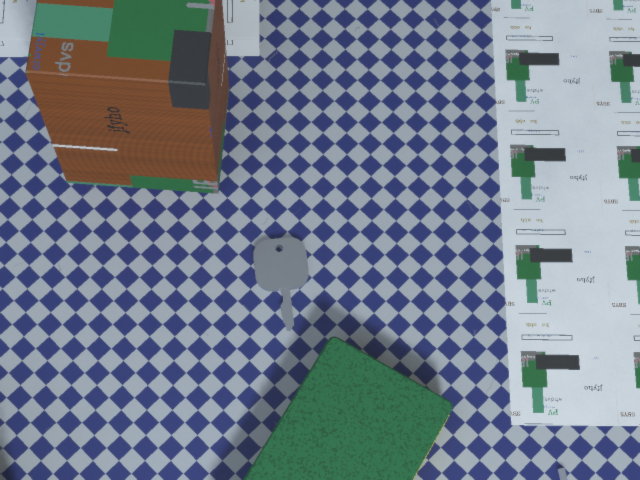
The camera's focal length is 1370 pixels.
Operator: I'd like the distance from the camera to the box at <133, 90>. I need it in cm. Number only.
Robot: 61.8
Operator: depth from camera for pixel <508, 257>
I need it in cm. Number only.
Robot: 71.8
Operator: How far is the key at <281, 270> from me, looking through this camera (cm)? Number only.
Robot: 70.8
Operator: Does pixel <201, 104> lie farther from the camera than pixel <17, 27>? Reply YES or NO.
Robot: NO
